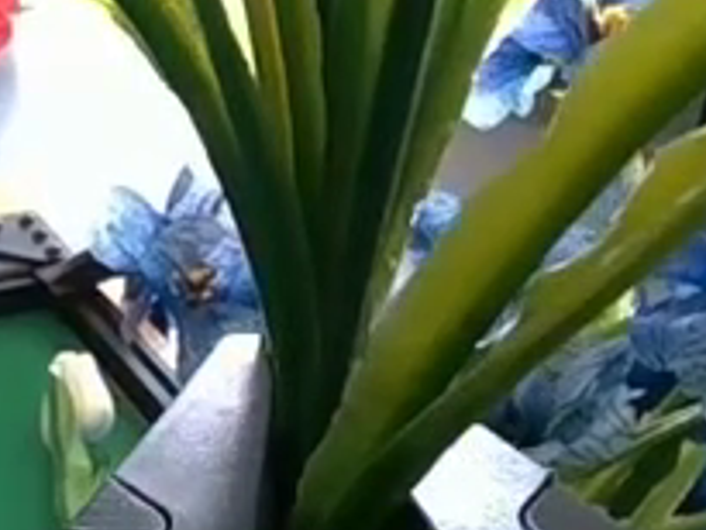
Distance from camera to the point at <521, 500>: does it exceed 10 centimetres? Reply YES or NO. NO
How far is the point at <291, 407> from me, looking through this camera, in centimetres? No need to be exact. ~9 centimetres
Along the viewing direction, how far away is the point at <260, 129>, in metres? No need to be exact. ~0.08 metres
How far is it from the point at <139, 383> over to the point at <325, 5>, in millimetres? ~464 millimetres
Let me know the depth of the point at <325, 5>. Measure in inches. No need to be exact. ~3 inches
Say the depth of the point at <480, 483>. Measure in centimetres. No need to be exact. ~8 centimetres
